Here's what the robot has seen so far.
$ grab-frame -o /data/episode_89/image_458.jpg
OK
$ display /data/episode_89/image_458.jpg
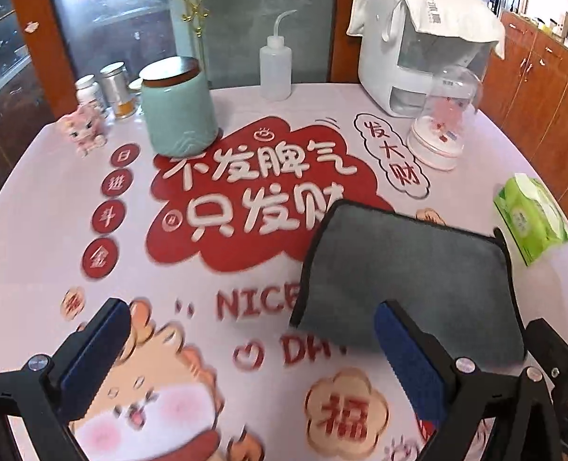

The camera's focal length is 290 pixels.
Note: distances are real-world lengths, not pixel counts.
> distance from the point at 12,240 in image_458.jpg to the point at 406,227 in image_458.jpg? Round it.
0.59m
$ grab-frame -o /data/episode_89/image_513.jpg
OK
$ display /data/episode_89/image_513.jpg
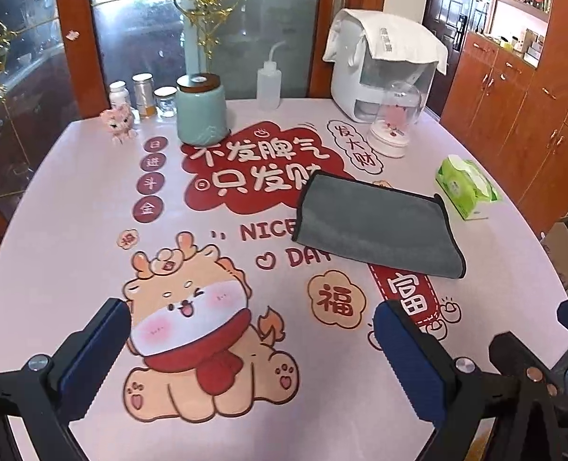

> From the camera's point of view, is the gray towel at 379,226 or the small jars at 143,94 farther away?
the small jars
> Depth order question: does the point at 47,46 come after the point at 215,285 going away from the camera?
yep
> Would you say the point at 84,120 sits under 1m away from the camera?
yep
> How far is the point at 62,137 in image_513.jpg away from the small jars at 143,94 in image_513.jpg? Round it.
0.26m
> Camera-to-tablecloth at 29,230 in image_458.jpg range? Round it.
0.32m
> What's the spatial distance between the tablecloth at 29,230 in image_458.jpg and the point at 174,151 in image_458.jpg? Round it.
0.27m
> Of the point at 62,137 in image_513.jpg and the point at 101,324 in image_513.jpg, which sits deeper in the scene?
the point at 62,137 in image_513.jpg
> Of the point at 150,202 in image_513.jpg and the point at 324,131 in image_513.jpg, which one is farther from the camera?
the point at 324,131 in image_513.jpg
